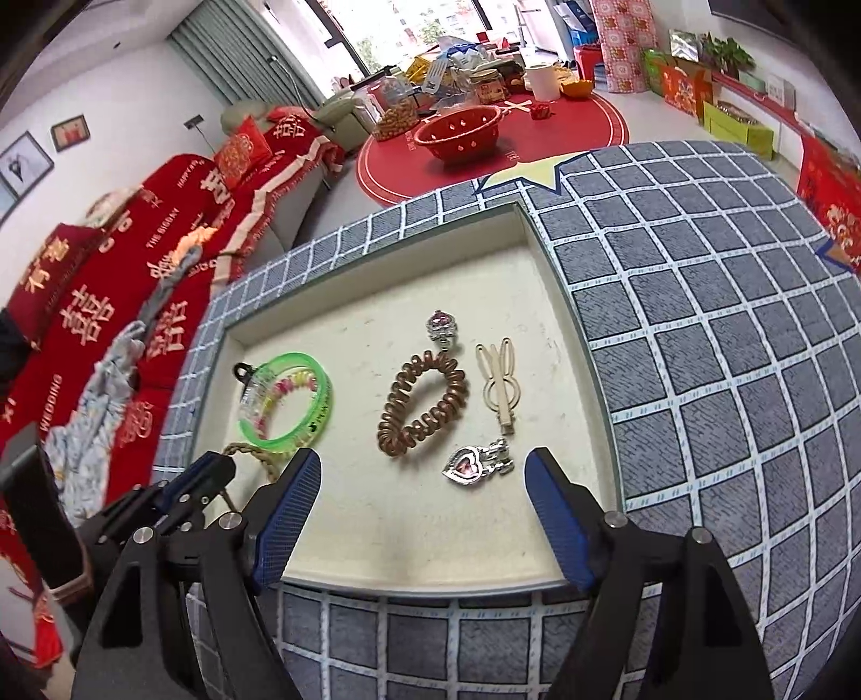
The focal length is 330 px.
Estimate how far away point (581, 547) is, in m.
0.07
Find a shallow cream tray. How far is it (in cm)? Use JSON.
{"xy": [390, 526], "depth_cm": 15.8}
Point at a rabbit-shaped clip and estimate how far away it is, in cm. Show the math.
Location: (494, 363)
Edge pixels: (484, 390), (518, 384)
Size in pixels = √((518 - 484)² + (390 - 384)²) = 35 px
True size ≈ 1.9 cm
Distance = focal length × true size / size in pixels = 330 × 1.9 / 35 = 17.9 cm
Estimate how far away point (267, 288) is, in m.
0.36
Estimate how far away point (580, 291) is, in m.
0.18
